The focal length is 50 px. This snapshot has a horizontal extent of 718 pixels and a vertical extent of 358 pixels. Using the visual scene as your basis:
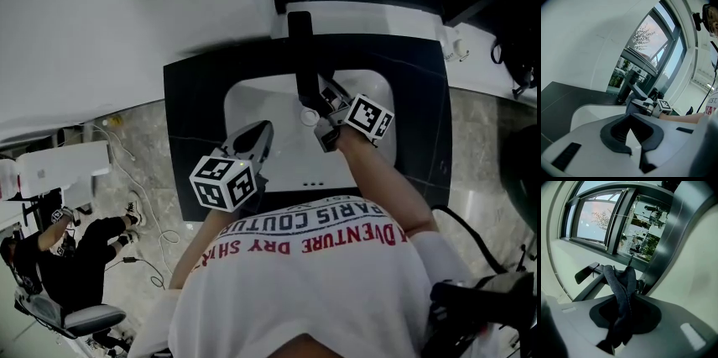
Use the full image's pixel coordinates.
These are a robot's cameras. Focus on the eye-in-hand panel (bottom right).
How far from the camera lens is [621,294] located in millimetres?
88

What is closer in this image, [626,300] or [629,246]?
[626,300]

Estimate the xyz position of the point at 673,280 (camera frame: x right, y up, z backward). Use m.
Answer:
(0.075, -0.018, -0.074)

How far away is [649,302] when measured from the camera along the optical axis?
0.07 meters

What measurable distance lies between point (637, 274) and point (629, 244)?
0.35 m

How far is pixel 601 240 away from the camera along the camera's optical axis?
0.49m

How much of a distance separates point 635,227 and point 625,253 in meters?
0.31

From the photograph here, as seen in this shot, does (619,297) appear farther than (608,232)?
No

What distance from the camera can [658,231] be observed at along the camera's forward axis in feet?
1.49

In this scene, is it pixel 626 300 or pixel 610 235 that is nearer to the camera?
pixel 626 300

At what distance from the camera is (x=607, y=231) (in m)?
0.40

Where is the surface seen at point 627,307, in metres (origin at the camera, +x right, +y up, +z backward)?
(-0.003, -0.071, -0.086)

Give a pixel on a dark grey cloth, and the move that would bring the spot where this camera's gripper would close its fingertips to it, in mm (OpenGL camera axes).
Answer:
[621, 294], offset (-2, 4, 20)

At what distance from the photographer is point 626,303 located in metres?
0.09

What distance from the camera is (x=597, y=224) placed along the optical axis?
415mm

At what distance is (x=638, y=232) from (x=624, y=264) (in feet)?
1.25

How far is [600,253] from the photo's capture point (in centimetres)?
46.1

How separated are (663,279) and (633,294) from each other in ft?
0.21
